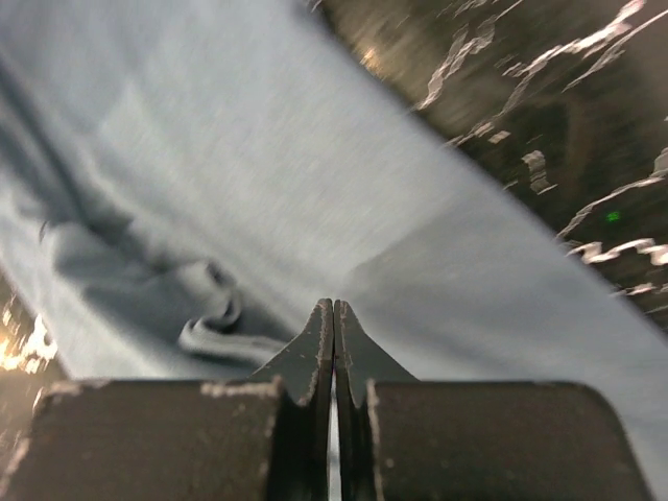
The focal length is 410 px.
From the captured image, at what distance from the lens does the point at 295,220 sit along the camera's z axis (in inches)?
6.48

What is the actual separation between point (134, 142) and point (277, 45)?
0.08 m

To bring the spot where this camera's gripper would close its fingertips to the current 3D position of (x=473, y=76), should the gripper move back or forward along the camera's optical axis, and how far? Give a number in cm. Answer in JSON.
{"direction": "back", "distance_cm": 2.0}

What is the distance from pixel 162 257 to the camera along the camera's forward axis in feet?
0.63

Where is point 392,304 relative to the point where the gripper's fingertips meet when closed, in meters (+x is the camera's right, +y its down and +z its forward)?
(0.023, 0.000, 0.010)

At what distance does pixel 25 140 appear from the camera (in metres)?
0.21

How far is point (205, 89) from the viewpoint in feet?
0.55

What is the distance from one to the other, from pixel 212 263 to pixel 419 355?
3.80 inches

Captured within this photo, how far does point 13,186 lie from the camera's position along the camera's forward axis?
0.20 metres

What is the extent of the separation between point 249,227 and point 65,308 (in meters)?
0.13

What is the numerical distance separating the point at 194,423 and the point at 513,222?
5.00 inches

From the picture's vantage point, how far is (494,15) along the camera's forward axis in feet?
0.40

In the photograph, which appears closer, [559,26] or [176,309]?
[559,26]

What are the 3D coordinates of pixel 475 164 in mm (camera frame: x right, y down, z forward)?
(46, -30, 136)

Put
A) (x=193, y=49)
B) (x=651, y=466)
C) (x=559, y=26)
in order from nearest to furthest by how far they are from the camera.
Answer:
(x=559, y=26)
(x=651, y=466)
(x=193, y=49)

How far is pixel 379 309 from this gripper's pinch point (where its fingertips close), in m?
0.02

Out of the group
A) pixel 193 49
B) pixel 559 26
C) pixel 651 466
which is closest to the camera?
pixel 559 26

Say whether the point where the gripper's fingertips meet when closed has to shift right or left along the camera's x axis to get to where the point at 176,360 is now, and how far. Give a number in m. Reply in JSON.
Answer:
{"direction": "left", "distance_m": 0.064}

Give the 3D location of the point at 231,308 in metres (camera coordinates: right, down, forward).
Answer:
(-0.047, 0.023, 0.179)

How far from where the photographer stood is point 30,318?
269 mm

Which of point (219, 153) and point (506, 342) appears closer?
point (506, 342)

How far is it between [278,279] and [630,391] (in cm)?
13.4

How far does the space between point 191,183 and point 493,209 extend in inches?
4.91

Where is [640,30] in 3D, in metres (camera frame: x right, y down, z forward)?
(0.083, -0.061, 0.111)

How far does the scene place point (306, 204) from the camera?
16.1 cm

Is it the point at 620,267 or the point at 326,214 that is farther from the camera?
the point at 326,214

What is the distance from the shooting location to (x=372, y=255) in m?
0.16
